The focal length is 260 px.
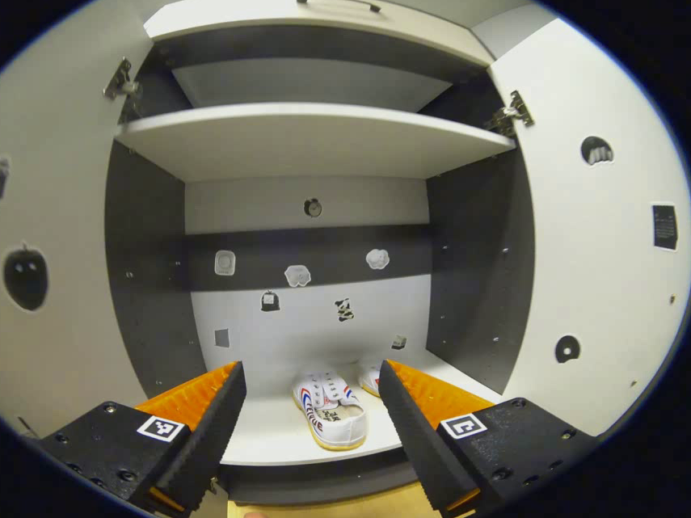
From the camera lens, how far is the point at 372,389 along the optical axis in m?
0.415

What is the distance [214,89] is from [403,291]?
583 mm

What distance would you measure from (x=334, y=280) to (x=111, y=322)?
391mm

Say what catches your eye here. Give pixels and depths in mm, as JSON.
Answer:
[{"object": "open shoe cabinet", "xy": [311, 139], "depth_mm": 275}, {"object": "bottom shelf", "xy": [270, 433], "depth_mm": 291}]

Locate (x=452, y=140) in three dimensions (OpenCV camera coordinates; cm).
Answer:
(14.6, -17.3, 28.7)

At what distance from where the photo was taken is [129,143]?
0.573 feet

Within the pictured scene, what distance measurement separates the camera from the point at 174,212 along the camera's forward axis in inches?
13.46

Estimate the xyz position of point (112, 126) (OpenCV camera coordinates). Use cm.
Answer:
(-20.2, -13.5, 12.8)

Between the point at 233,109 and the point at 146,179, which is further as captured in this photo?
the point at 146,179

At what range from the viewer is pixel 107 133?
125mm

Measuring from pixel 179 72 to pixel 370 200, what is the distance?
439 millimetres

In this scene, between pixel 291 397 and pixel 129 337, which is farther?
pixel 291 397

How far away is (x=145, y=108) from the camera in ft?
0.581

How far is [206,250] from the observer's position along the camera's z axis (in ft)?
1.358

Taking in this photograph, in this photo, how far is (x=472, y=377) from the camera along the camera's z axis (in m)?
0.405

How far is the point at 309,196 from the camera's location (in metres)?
0.466

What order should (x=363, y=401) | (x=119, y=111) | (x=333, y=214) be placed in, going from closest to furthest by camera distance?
(x=119, y=111)
(x=363, y=401)
(x=333, y=214)

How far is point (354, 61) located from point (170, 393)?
17.97 inches
